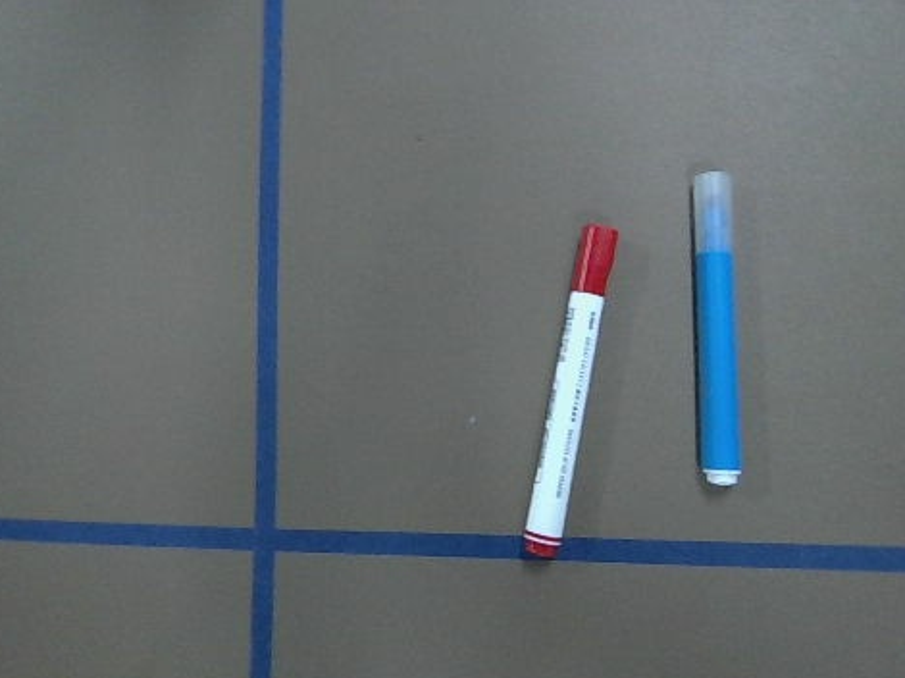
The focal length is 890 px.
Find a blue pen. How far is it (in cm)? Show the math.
Position in the image: (711, 187)
Edge pixels: (711, 172), (721, 484)
Apparent size = √((721 − 711)² + (484 − 172)²) = 312 px
True size ≈ 13.4 cm
Distance = focal length × true size ÷ apparent size = 890 × 13.4 ÷ 312 = 38.2 cm
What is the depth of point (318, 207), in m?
0.427
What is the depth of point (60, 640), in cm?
41.2
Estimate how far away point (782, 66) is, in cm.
40.3
